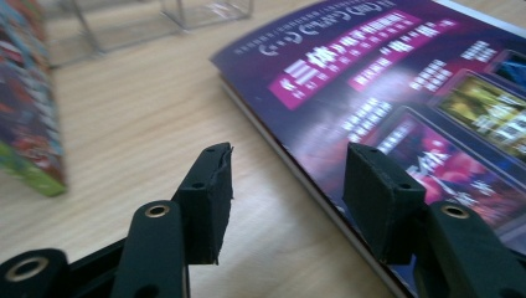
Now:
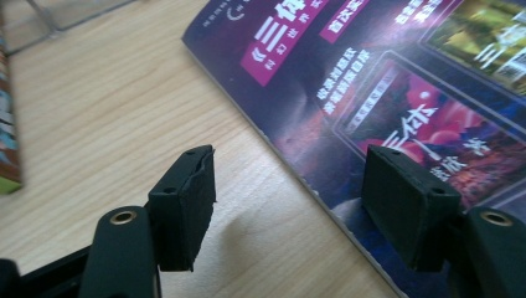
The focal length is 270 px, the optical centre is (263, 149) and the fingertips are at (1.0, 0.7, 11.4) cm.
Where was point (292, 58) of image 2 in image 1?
[320, 95]
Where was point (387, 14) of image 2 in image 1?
[403, 80]
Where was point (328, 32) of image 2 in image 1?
[354, 83]
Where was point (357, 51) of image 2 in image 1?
[379, 101]
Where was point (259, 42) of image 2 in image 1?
[290, 76]
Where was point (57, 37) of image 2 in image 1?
[98, 58]
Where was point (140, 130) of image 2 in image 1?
[179, 151]
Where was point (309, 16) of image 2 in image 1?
[338, 68]
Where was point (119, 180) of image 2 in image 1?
[160, 194]
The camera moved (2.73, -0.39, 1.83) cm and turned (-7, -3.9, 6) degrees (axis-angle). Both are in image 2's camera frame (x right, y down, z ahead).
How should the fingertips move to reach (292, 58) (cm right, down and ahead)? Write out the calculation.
Same point in image 1: (320, 95)
Lens distortion: small
Corrected for the turn = (320, 95) rotated by (7, 3.9, -6) degrees = (334, 51)
Shift in x = 334 - 292 = 42 px
Pixels from centre = 334 - 263 = 71 px
Depth = (focal length * move right - pixels from centre * move ahead) / shift = (270 * 2.73 - 71 * 1.83) / 42 = (737.1 - 129.93) / 42 = 607.17 / 42 = 14.5 cm
Right of the camera = (x - centre x) * depth / focal length = (292 - 263) * 14.5 / 270 = 1.6 cm
Down from the camera = (y - centre y) * depth / focal length = (58 - 149) * 14.5 / 270 = -4.9 cm
Offset = (right, down, depth) - fingertips = (1.6, -4.9, 14.5) - (1.0, 0.7, 11.4) = (0.6, -5.6, 3.1) cm
Is that point where the fingertips would close? no
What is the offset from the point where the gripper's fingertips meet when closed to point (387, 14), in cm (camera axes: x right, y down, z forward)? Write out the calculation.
Same point in image 1: (403, 80)
Lens distortion: small
Corrected for the turn = (403, 80) rotated by (7, 3.9, -6) degrees = (424, 23)
Shift in x = 424 - 387 = 37 px
Pixels from centre = 424 - 263 = 161 px
Depth = (focal length * move right - pixels from centre * move ahead) / shift = (270 * 2.73 - 161 * 1.83) / 37 = (737.1 - 294.63) / 37 = 442.47 / 37 = 12.0 cm
Right of the camera = (x - centre x) * depth / focal length = (387 - 263) * 12.0 / 270 = 5.5 cm
Down from the camera = (y - centre y) * depth / focal length = (14 - 149) * 12.0 / 270 = -6.0 cm
Offset = (right, down, depth) - fingertips = (5.5, -6.0, 12.0) - (1.0, 0.7, 11.4) = (4.5, -6.7, 0.6) cm
Is that point where the fingertips would close? no
